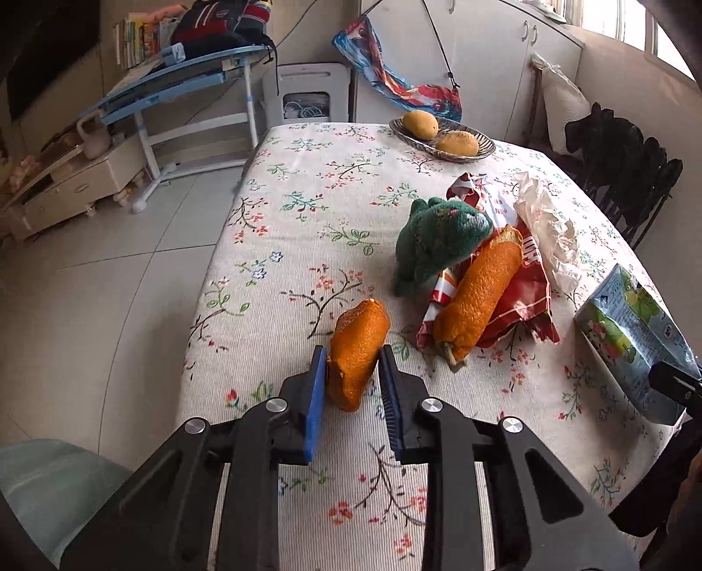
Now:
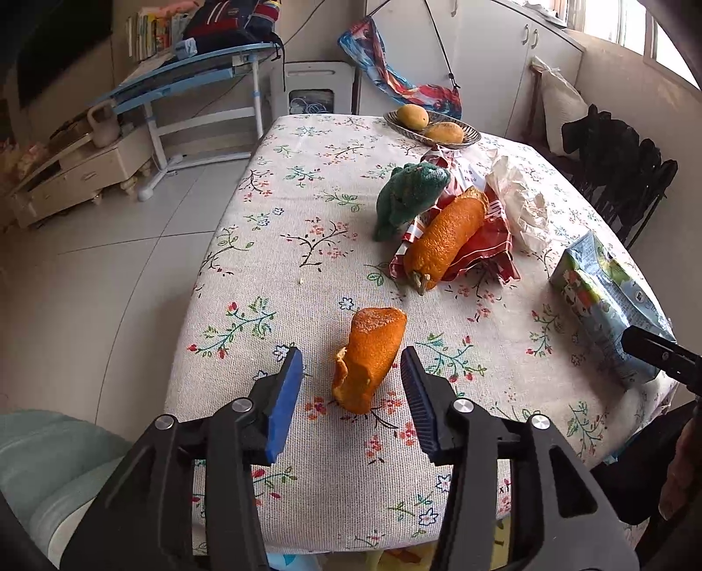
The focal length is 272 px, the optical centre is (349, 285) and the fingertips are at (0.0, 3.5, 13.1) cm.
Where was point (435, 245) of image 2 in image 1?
[472, 312]
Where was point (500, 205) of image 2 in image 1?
[534, 243]
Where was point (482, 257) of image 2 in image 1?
[521, 318]
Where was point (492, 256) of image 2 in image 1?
[532, 317]
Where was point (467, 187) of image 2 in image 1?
[500, 224]
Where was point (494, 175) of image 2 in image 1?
[525, 204]
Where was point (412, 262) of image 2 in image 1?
[444, 331]
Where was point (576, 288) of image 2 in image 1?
[602, 339]
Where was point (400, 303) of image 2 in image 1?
[429, 381]
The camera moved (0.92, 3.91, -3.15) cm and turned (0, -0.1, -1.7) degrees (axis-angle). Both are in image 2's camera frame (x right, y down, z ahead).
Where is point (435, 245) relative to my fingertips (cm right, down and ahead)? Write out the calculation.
In image 1: (472, 312)
Lens distortion: small
With the camera's turn undone = (472, 312) rotated by (0, 0.1, 1.7) degrees = (472, 316)
Shift in y = 316 − 245 = 71 px
Pixels from centre = 316 − 285 = 31 px
Depth = (focal length × move down − pixels from centre × move ahead) ÷ shift = (272 × 3.91 − 31 × (-3.15)) ÷ 71 = (1063.52 − (-97.65)) ÷ 71 = 1161.17 ÷ 71 = 16.4 cm
Right of the camera ≈ 5.4 cm
Down from the camera ≈ -2.5 cm
From the fingertips = (right, down, depth) − fingertips = (5.4, -2.5, 16.4) − (0.0, 3.5, 13.1) = (5.4, -6.0, 3.3) cm
Is that point where the fingertips would close? no
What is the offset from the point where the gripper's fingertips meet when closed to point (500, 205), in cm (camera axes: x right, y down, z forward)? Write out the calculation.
In image 1: (534, 243)
Lens distortion: too large to triangulate
Depth ≈ 18.9 cm
Right of the camera ≈ 12.2 cm
Down from the camera ≈ -6.5 cm
From the fingertips = (right, down, depth) − fingertips = (12.2, -6.5, 18.9) − (0.0, 3.5, 13.1) = (12.2, -10.0, 5.8) cm
Is that point where the fingertips would close? no
